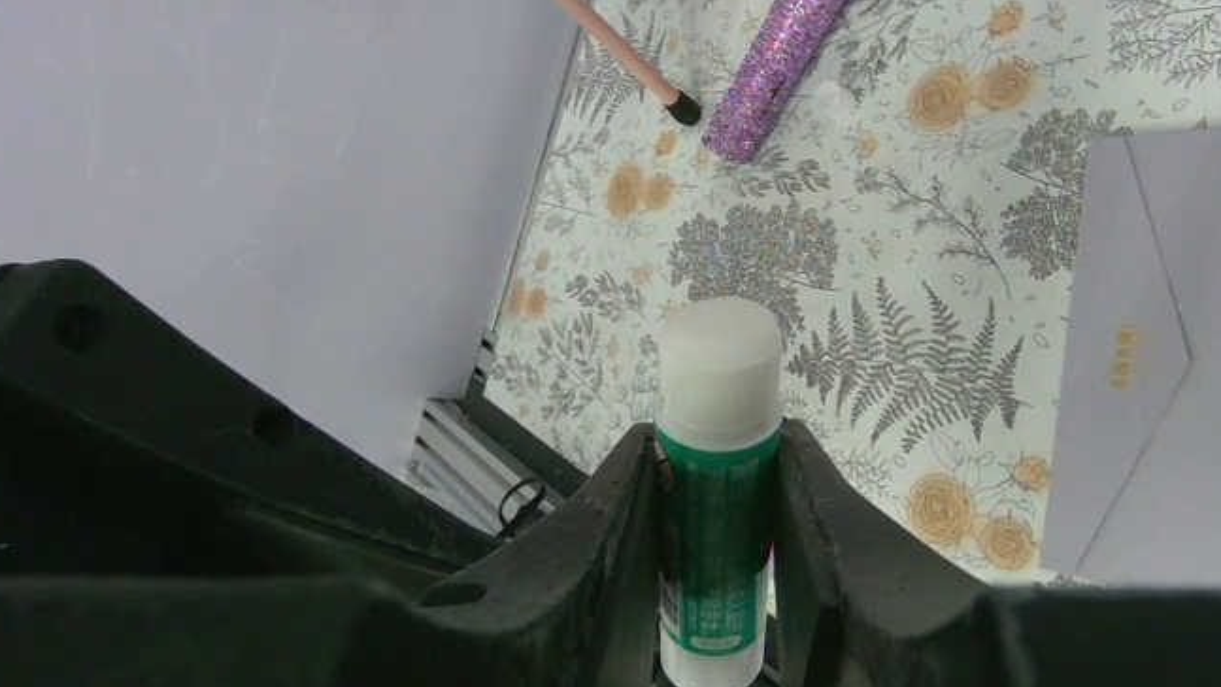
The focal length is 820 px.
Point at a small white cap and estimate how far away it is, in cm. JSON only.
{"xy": [721, 331], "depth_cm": 11.4}
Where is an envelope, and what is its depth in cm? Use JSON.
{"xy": [1187, 444], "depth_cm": 37.1}
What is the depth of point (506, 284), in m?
0.78
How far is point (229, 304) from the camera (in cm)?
68.7
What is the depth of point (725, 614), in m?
0.13
